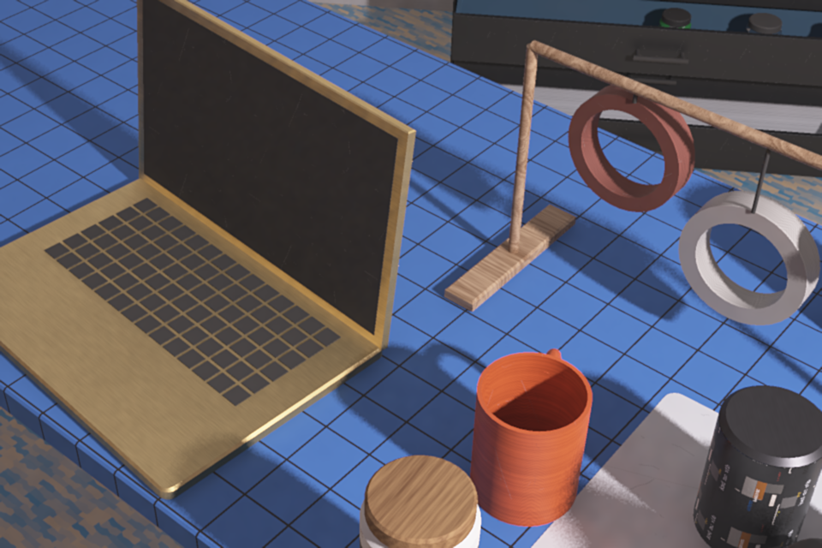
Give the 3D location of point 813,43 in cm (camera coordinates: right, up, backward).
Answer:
(80.1, 45.9, -250.3)

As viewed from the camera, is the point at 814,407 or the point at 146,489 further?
the point at 146,489

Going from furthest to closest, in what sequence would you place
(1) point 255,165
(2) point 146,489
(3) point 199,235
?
(3) point 199,235, (1) point 255,165, (2) point 146,489

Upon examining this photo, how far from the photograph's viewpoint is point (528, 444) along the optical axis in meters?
0.846

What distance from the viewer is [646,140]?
2.691 meters

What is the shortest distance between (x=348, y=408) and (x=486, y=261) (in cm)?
20.4

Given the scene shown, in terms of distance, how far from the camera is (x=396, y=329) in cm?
105.8

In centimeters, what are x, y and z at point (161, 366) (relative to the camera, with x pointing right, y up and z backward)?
(-19.9, -7.3, -100.1)

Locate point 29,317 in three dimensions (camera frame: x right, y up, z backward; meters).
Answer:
(-0.316, -0.036, -1.042)

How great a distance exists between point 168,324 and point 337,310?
0.140 meters

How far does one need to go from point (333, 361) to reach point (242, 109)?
0.222m

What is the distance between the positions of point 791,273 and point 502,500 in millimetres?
276

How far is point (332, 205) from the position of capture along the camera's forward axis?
99.9 cm

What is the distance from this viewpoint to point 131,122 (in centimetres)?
128.6

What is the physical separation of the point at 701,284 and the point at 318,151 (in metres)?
0.321

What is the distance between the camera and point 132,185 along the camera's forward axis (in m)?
1.184

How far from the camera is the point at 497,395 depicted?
913 mm

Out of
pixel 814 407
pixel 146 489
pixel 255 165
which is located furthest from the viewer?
pixel 255 165

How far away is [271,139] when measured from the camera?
1026 millimetres

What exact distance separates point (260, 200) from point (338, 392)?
0.184m

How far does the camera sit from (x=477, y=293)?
1076 mm

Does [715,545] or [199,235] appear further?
[199,235]

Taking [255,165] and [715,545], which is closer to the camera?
[715,545]
